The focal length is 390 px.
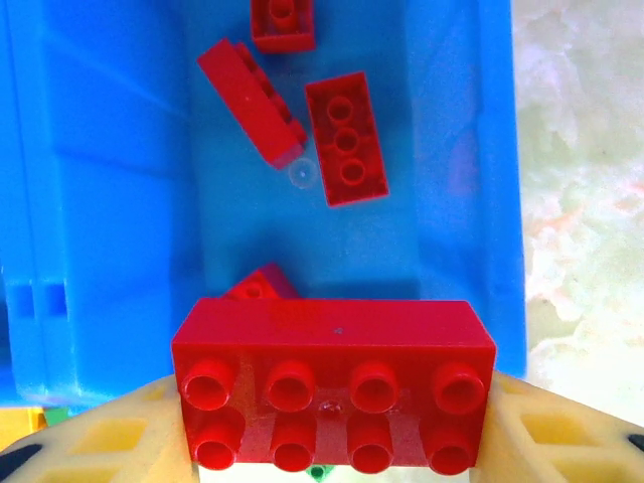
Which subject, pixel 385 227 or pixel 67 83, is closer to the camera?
pixel 67 83

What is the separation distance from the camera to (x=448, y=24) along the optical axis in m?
0.14

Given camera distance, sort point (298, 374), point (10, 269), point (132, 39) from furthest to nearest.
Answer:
point (132, 39) → point (10, 269) → point (298, 374)

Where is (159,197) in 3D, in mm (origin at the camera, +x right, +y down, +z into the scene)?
(-79, -21, 186)

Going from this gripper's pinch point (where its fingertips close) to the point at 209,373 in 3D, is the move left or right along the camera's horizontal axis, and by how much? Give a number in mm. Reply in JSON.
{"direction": "left", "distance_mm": 23}

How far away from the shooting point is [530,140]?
219mm

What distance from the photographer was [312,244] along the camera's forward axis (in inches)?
8.96

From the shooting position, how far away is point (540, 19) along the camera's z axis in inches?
8.42

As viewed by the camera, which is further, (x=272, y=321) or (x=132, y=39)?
(x=132, y=39)

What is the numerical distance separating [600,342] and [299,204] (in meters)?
0.19

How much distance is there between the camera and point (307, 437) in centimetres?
7.9

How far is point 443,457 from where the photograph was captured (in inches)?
3.13

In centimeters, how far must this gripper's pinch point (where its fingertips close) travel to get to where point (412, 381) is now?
2.6

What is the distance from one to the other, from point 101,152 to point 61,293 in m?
0.05

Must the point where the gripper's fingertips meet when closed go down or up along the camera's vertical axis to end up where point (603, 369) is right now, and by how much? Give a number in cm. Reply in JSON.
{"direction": "down", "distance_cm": 3.7}

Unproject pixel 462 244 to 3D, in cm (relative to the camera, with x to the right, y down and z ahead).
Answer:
(4.9, 0.1, 13.9)

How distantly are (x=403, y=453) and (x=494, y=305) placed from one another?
5.4cm

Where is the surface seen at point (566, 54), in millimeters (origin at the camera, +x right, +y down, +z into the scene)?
(133, -104, 214)

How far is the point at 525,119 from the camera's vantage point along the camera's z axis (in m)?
0.22

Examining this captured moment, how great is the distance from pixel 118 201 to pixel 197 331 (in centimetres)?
10.1

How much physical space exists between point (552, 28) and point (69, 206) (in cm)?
25.0

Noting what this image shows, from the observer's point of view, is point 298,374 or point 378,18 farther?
point 378,18

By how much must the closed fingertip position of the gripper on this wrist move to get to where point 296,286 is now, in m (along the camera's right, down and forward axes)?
(-0.018, -0.011, 0.137)

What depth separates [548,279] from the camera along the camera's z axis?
22.3cm

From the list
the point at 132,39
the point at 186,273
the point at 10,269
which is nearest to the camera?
the point at 10,269

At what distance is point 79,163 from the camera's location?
13.3cm

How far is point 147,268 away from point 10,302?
5.2cm
